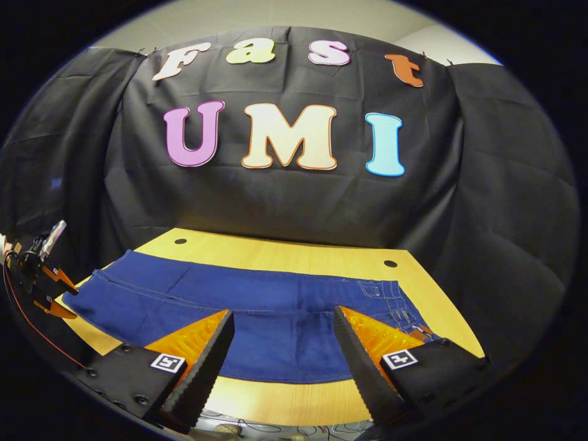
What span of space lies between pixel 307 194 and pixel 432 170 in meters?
0.55

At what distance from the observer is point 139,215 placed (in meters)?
0.80

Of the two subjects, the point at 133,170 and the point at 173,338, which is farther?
the point at 133,170

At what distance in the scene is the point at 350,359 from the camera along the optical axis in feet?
0.28

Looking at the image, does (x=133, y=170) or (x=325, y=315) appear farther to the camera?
(x=133, y=170)

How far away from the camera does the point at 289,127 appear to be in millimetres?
667

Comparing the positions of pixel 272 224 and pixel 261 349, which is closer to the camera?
pixel 261 349

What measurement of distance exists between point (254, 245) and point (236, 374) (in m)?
0.57

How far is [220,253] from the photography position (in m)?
0.68

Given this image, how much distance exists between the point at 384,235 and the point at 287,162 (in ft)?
1.66

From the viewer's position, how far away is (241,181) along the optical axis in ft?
2.43

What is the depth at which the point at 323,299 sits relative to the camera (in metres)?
0.47

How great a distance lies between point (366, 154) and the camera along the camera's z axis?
67.6cm

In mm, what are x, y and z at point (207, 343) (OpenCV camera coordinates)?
(-48, 79, 84)

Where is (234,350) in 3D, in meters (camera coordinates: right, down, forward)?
(-0.110, 0.279, 0.290)

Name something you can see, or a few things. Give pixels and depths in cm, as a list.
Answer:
- jeans (259,301): 44.8 cm
- table (284,256): 69.8 cm

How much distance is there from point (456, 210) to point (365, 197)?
1.545ft

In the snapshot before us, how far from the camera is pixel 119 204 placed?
776 millimetres
